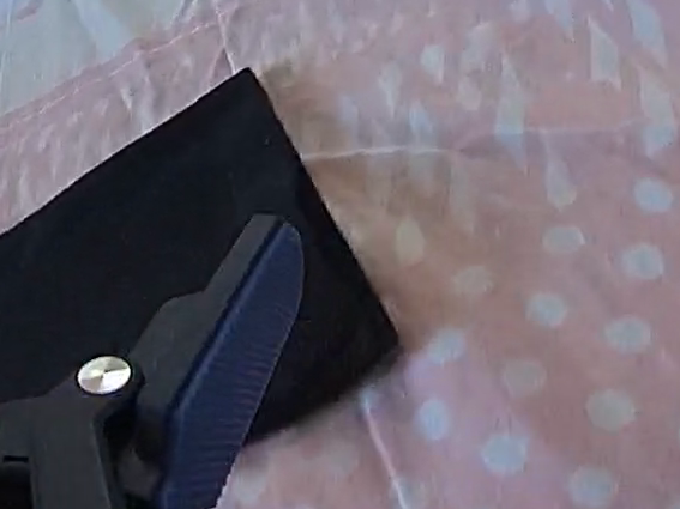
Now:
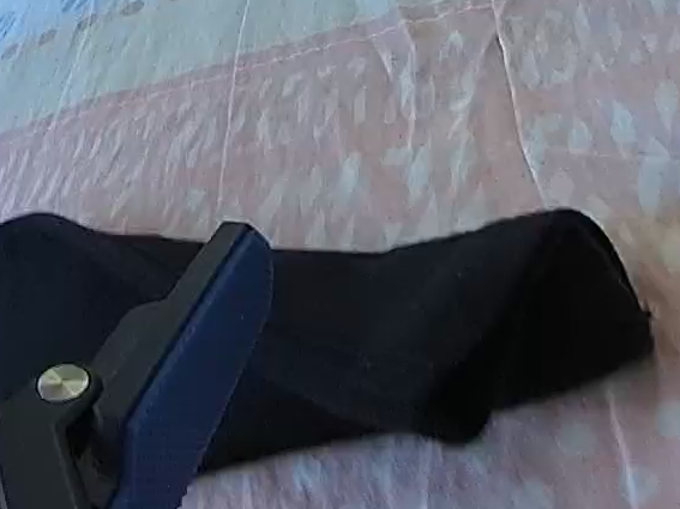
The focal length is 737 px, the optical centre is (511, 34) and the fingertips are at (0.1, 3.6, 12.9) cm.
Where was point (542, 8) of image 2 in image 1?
[265, 14]
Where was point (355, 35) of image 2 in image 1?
[97, 76]
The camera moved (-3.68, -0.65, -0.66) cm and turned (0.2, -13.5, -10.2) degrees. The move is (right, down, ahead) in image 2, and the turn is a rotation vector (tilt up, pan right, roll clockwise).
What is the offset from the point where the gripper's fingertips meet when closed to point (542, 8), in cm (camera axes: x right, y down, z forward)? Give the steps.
Match in image 1: (265, 14)
Lens distortion: too large to triangulate
Estimated depth ≈ 27.8 cm
Right of the camera = (x - centre x) × depth / focal length = (542 - 511) × 27.8 / 737 = 1.2 cm
Down from the camera = (y - centre y) × depth / focal length = (8 - 34) × 27.8 / 737 = -1.0 cm
Offset = (right, down, depth) - fingertips = (1.2, -1.0, 27.8) - (0.1, 3.6, 12.9) = (1.1, -4.6, 14.9) cm
Would closing now pinch that exact spot? no
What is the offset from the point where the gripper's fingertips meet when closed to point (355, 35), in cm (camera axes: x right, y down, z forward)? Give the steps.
Match in image 1: (97, 76)
Lens distortion: too large to triangulate
Estimated depth ≈ 29.8 cm
Right of the camera = (x - centre x) × depth / focal length = (355 - 511) × 29.8 / 737 = -6.3 cm
Down from the camera = (y - centre y) × depth / focal length = (35 - 34) × 29.8 / 737 = 0.0 cm
Offset = (right, down, depth) - fingertips = (-6.3, 0.0, 29.8) - (0.1, 3.6, 12.9) = (-6.4, -3.6, 16.9) cm
Would closing now pinch that exact spot? no
